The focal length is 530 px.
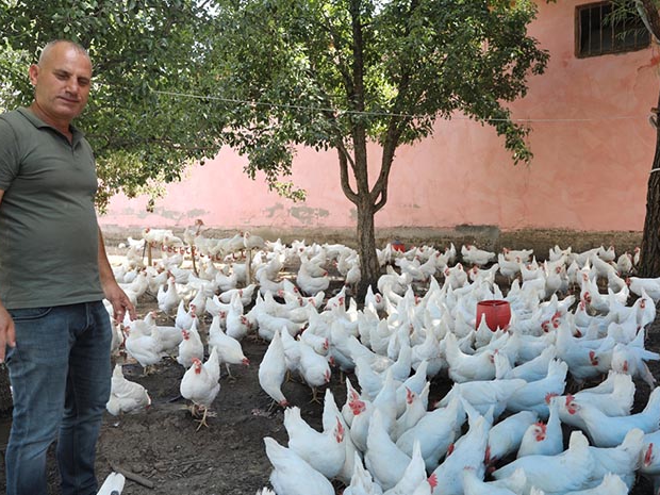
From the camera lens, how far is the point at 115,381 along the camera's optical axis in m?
3.97

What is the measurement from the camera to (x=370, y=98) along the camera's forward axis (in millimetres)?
7190

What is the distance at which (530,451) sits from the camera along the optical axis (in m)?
2.67

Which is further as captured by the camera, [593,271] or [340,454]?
[593,271]

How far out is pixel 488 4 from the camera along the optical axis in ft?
21.6

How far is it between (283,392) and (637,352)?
9.25 feet

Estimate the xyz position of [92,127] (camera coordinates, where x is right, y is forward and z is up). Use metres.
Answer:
(-1.84, 4.25, 0.93)

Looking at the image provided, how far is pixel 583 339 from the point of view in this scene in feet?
13.5

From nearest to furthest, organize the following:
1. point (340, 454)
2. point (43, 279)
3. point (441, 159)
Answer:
1. point (43, 279)
2. point (340, 454)
3. point (441, 159)

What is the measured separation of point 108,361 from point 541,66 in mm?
7081

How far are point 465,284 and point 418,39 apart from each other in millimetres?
3021

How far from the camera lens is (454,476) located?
7.94 feet

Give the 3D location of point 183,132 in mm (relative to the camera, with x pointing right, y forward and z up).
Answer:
(-1249, 4647, 986)

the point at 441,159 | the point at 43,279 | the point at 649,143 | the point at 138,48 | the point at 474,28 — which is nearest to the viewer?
the point at 43,279

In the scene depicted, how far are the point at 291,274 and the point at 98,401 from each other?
25.9 feet

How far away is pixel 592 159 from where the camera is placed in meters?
9.27

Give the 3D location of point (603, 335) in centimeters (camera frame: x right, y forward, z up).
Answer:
(240, 455, -78)

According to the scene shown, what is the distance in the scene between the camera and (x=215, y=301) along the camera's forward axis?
6537mm

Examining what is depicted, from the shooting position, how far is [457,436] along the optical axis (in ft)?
9.74

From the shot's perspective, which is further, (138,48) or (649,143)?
(649,143)

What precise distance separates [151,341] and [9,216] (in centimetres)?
309

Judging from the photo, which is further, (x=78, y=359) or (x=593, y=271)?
(x=593, y=271)

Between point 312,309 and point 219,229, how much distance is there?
368 inches
